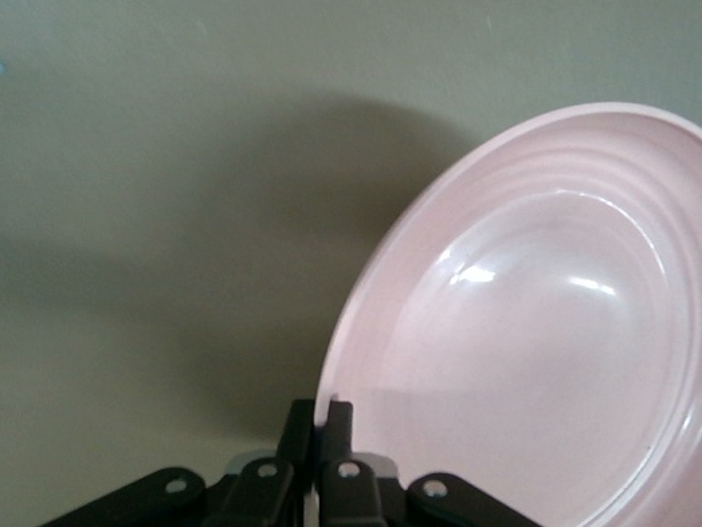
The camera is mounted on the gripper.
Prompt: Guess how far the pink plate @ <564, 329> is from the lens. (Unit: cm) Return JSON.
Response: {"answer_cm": 19.2}

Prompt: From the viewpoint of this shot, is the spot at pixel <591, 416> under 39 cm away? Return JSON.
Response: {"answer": true}

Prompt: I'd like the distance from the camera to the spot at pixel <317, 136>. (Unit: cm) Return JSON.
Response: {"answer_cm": 26.4}

